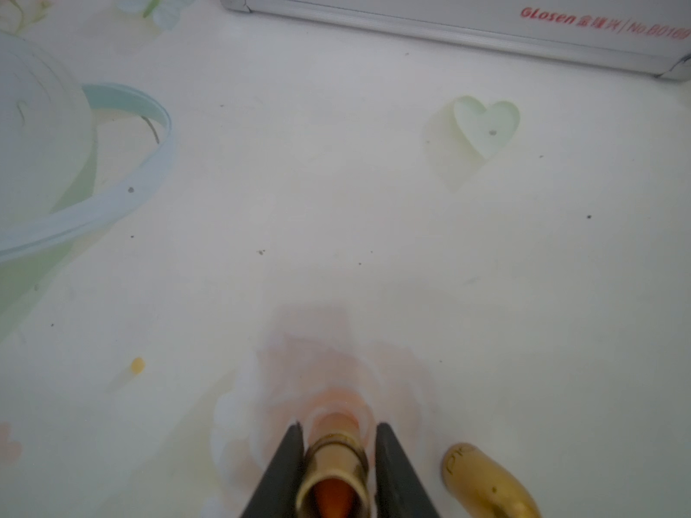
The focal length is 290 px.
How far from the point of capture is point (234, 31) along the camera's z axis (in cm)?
16.4

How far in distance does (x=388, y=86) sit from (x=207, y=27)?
106mm

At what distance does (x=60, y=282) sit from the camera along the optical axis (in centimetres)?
12.9

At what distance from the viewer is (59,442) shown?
0.371 feet

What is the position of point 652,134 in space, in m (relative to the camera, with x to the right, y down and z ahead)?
(0.153, -0.058, 0.151)

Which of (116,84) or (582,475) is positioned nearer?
(582,475)

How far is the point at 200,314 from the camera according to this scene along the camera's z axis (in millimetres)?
126

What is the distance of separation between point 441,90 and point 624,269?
0.12 metres

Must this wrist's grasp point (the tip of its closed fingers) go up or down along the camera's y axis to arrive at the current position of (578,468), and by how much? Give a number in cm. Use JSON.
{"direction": "down", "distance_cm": 2.3}

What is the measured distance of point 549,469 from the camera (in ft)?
0.37

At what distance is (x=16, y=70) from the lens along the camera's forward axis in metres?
0.16

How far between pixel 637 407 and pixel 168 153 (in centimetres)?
23.6

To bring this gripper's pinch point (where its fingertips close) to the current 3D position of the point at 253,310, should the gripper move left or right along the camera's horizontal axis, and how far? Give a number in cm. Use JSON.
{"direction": "left", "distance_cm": 3.9}

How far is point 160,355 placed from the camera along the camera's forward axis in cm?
12.2

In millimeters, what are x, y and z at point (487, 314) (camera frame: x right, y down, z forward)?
(62, 23, 128)

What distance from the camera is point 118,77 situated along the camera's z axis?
156mm

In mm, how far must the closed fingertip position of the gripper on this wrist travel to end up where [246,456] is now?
47

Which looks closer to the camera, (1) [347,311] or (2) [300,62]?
(1) [347,311]

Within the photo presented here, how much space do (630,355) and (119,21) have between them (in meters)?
0.30

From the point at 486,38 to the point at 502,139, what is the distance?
2.04 inches

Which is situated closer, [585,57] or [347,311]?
[347,311]

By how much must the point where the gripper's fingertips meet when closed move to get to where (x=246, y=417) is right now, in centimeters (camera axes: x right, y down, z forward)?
(-3.9, 0.7, 2.3)

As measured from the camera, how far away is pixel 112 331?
0.407ft

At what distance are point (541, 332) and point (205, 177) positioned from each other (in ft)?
0.55

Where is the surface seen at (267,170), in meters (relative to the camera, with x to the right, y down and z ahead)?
(-0.039, -0.040, 0.144)
